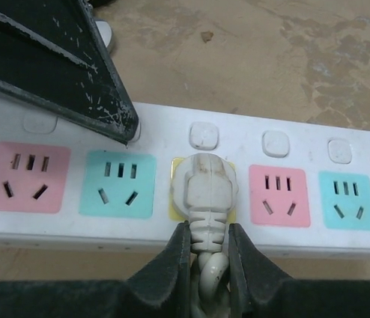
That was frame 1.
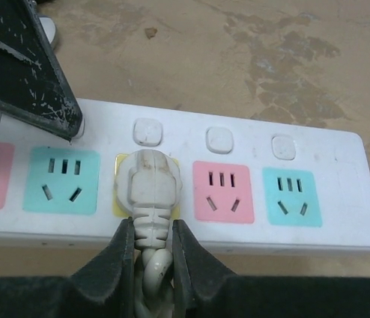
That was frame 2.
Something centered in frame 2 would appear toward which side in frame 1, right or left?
Right
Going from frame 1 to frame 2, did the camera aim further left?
No
